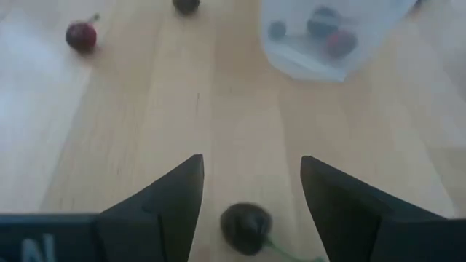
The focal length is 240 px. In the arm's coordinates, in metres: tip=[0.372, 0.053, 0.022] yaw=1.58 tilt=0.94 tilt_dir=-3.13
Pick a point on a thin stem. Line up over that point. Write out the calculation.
Thin stem: at (280, 249)
Where the gripper would land: (250, 197)
Error right in the image: about 0.015 m
Error up in the image: about -0.027 m
Image right, in the arm's axes = (cos(yaw), sin(yaw)) = (cos(1.58), sin(1.58)) = (-0.009, 1.000)
Image up, in the arm's axes = (-sin(yaw), cos(yaw)) = (-1.000, -0.009)
Move = error right * image right + error up * image up = 0.015 * (-0.009, 1.000) + (-0.027) * (-1.000, -0.009) = (0.027, 0.015) m
New position = tip + move = (0.372, 0.053) + (0.027, 0.015) = (0.399, 0.068) m
Length of the move = sqrt(0.027^2 + 0.015^2) = 0.031 m
Already lined up (within 0.02 m)? 0.031 >= 0.02, so no
